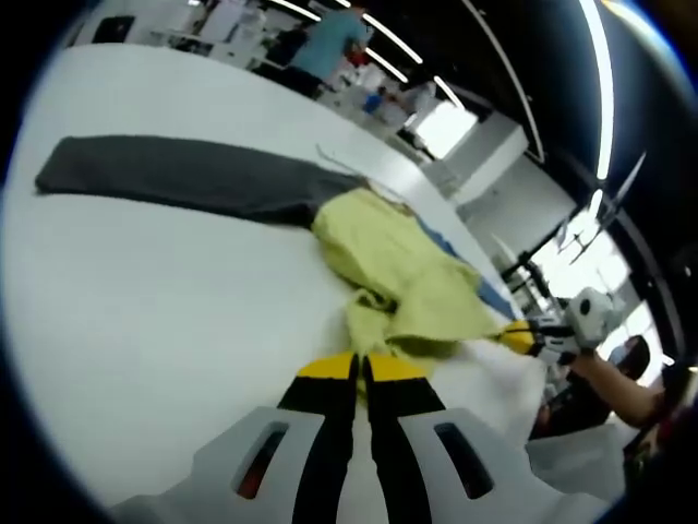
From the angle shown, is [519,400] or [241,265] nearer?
[241,265]

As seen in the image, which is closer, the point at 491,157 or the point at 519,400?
the point at 519,400

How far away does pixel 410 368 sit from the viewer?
0.297 ft

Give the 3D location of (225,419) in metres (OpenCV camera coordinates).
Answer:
(-0.065, 0.080, 0.078)

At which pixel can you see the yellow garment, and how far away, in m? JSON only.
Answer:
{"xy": [405, 278], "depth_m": 0.225}

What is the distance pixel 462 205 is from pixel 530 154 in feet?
6.848

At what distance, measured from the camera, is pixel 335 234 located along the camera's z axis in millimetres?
217

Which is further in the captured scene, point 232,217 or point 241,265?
point 232,217

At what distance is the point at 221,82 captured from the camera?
367mm

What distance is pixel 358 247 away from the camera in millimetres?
233

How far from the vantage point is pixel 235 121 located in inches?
10.82

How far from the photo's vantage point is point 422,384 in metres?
0.077

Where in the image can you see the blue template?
[446,245]

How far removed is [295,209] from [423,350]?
0.188m

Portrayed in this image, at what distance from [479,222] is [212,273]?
487.3 centimetres

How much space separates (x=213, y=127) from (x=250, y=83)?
442mm

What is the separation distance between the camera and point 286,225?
20.4 centimetres

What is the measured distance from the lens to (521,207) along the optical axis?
363.7 centimetres

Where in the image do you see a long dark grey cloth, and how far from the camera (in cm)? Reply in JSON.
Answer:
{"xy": [185, 175], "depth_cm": 15.5}

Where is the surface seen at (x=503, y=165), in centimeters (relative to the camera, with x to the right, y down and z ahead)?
(276.2, -173.7, 353.8)
